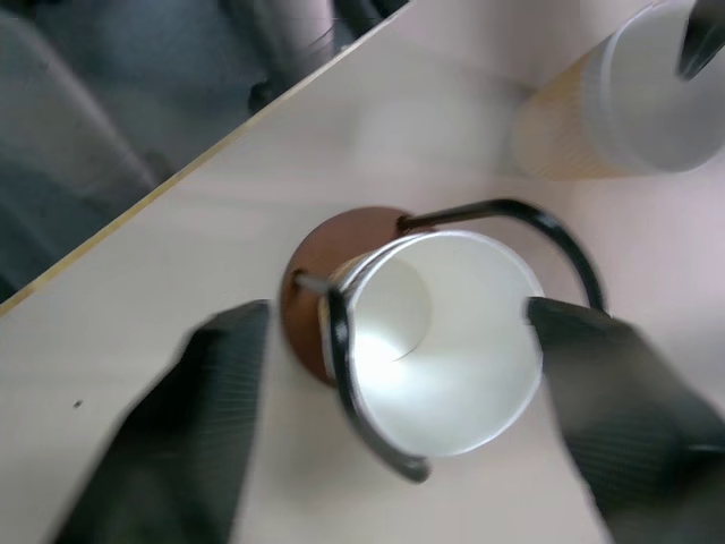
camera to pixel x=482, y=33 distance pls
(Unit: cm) Approximately 26.4 cm.
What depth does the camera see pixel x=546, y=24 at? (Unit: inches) Pixel x=546, y=24 sits about 10.8 in away.
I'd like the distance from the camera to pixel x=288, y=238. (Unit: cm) It's roughly 23.7 cm from the lens.
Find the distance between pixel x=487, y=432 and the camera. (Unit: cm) It's roughly 15.9 cm from the lens.
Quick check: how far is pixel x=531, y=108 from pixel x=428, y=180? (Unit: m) Looks like 0.071 m.
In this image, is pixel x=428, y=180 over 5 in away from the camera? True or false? true
